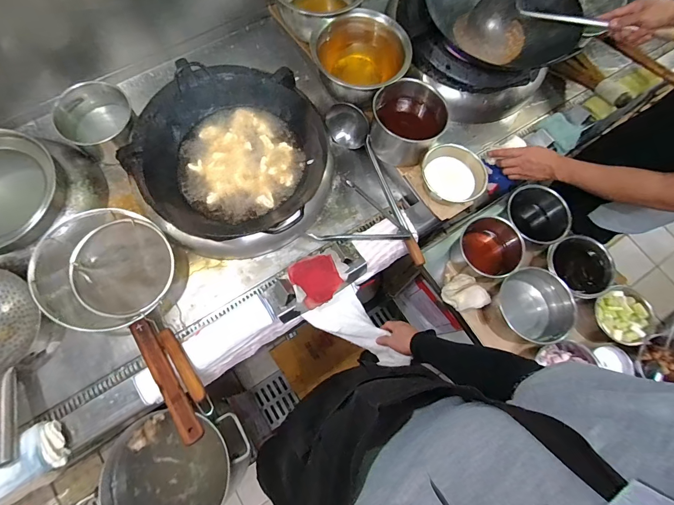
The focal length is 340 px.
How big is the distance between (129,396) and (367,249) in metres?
0.648

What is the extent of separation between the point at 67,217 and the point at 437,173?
1.057 metres

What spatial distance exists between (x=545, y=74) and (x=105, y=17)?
51.77 inches

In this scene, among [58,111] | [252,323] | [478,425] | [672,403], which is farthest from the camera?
[58,111]

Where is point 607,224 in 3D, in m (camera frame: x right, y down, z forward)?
(0.726, -0.075, 0.925)

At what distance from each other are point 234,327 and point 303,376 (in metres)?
0.843

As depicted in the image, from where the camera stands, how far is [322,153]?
875mm

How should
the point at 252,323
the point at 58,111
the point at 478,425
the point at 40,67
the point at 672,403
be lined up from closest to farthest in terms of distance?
the point at 672,403 < the point at 478,425 < the point at 252,323 < the point at 58,111 < the point at 40,67

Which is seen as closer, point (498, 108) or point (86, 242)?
point (86, 242)

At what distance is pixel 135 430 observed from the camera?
90.4cm

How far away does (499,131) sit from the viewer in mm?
1174

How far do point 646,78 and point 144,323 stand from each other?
1.677 meters

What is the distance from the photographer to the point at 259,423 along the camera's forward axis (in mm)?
1411

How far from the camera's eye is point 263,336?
836 millimetres

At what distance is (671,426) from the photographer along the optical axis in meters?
0.230

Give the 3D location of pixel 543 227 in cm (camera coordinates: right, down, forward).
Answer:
(57.0, -6.8, 95.1)

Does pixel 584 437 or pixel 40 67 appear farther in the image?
pixel 40 67

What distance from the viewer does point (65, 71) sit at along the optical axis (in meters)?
1.055

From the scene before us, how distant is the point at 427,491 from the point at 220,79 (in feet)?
3.169

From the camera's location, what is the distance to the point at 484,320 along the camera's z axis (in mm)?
872

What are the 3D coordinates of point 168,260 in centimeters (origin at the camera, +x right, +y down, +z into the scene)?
(-42.4, 1.9, 86.9)

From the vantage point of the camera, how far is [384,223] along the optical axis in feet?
3.142

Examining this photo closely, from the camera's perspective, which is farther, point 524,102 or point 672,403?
point 524,102
